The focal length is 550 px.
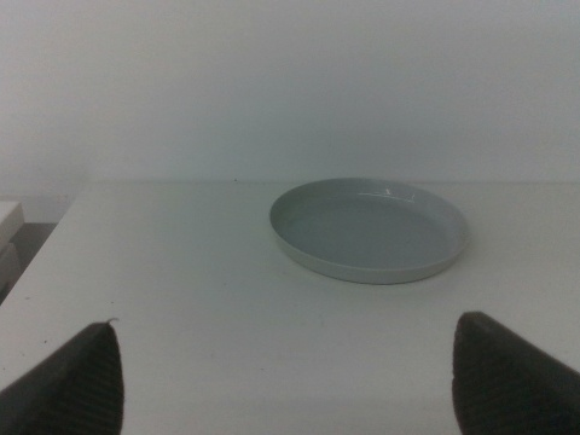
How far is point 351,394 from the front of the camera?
1.137 feet

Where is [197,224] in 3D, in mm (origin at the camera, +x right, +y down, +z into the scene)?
(-93, 7, 547)

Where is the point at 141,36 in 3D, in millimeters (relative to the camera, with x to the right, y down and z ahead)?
(-153, -187, 563)

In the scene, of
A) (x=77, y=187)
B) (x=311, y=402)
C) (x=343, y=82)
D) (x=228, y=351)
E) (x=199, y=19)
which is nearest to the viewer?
(x=311, y=402)

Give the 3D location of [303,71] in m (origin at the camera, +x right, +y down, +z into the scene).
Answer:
(0.015, -0.156, 0.589)

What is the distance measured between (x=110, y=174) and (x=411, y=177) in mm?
353

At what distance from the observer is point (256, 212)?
1.888ft

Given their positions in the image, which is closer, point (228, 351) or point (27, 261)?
point (228, 351)

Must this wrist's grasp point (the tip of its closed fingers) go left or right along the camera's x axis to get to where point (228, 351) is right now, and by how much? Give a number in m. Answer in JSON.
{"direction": "left", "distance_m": 0.042}

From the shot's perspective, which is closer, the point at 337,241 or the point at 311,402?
the point at 311,402

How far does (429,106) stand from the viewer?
61.6cm

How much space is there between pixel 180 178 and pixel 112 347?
538 millimetres

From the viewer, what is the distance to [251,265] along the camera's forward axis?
48.1 centimetres

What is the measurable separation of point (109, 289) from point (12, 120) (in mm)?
276

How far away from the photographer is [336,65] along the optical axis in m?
0.588

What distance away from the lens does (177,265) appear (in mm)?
477

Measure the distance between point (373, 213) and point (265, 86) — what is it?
0.591ft

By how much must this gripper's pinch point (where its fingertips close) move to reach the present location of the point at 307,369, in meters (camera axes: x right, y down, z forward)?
(0.012, 0.070, 0.246)

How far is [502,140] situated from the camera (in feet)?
2.105

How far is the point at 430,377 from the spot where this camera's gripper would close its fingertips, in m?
0.271

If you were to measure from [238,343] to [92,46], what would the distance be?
36.2 centimetres

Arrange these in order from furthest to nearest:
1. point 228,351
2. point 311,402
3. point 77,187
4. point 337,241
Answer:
point 77,187 → point 337,241 → point 228,351 → point 311,402

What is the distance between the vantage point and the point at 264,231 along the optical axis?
0.536 m

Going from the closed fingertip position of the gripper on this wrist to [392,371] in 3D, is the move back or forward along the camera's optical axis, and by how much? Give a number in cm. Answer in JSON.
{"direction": "forward", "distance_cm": 24.7}

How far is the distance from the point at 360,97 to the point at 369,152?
6.6 cm

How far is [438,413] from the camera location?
336 millimetres
